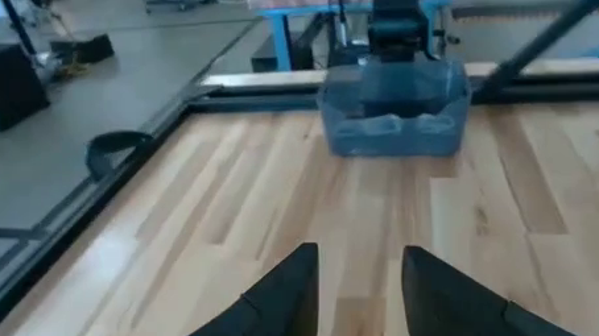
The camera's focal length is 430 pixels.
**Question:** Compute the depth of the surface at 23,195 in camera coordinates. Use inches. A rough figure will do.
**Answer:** The camera is 99in from the surface at 23,195.

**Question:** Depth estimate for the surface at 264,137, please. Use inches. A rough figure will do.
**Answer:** 27in.

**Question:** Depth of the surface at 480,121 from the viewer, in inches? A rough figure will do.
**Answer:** It's about 24in away.

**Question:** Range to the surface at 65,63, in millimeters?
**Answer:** Its depth is about 4214mm.

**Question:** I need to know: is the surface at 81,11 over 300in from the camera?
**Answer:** No.

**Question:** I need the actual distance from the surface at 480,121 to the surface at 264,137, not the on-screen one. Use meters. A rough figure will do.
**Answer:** Just about 0.33m.

